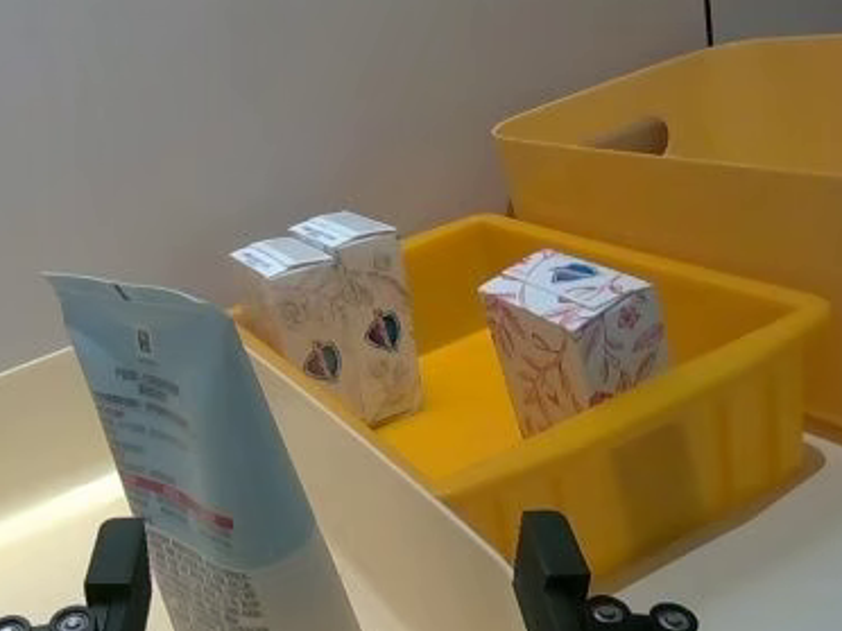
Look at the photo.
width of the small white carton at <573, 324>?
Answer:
6.2cm.
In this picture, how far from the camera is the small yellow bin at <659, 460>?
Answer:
31.0cm.
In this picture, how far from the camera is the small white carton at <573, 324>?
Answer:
29.2cm.
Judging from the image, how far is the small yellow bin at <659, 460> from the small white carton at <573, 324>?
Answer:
6.1cm.
